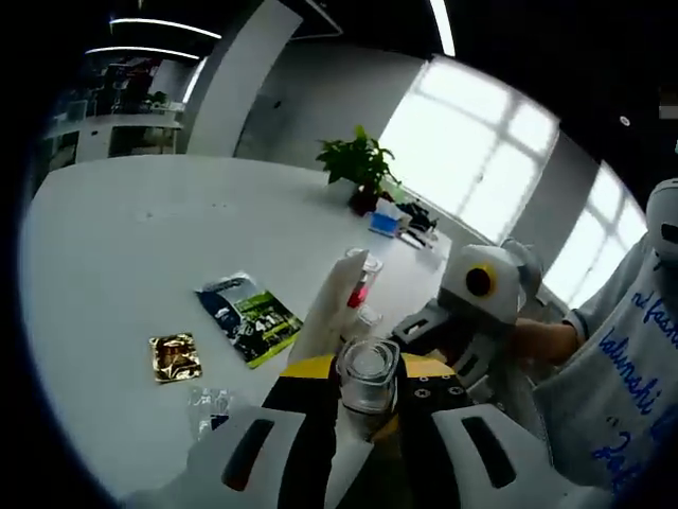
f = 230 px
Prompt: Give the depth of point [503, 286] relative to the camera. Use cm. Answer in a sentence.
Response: The z-distance from the camera to point [503, 286] is 14.3 centimeters.

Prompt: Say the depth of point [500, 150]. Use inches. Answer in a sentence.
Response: Measured from the camera, point [500, 150] is 71.8 inches away.

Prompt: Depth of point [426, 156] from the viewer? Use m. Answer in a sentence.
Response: From the viewpoint of this photo, point [426, 156] is 2.123 meters away.

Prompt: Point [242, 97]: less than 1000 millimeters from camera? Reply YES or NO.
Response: NO

